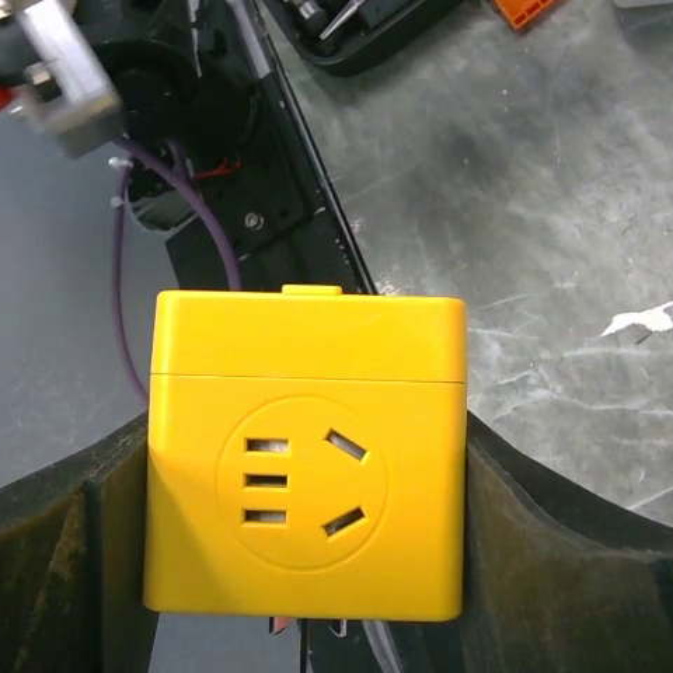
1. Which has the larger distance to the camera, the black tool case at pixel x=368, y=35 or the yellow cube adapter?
black tool case
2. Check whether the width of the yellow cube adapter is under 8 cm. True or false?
True.
